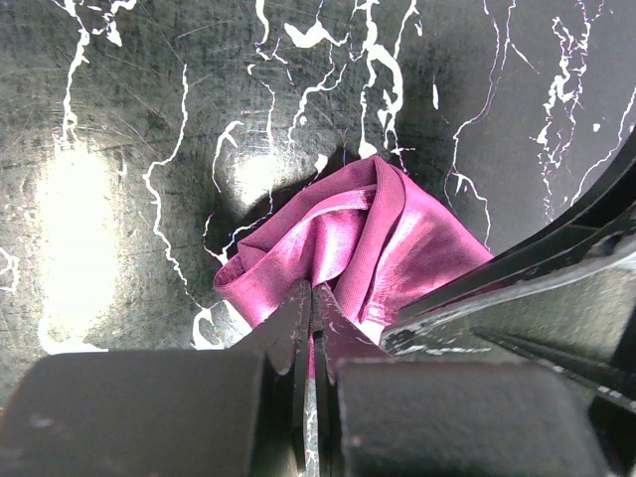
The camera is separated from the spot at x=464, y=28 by 6.5 inches.
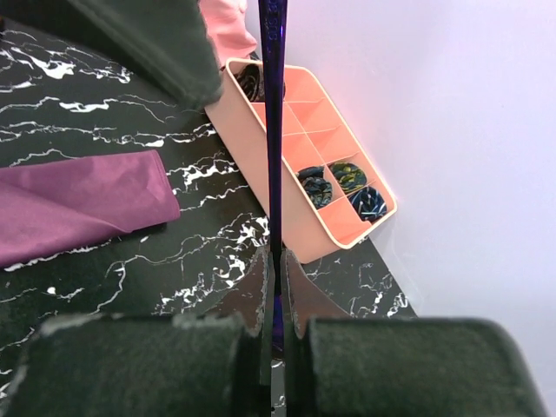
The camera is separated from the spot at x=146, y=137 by 16.4 inches.
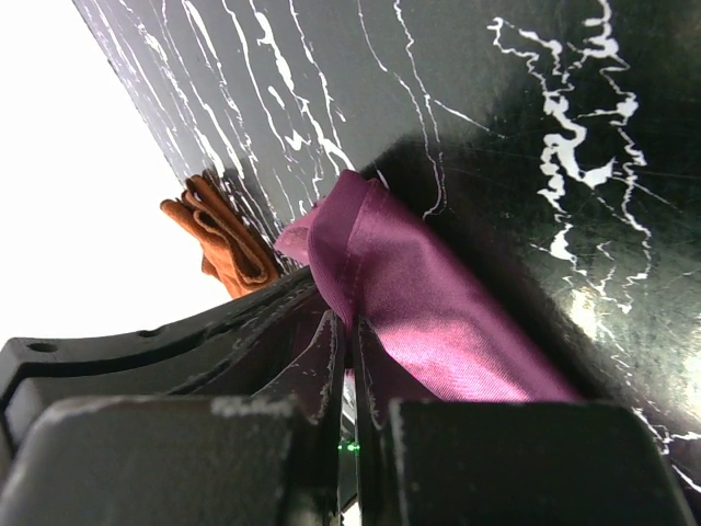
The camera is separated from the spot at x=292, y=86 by 6.5 inches.
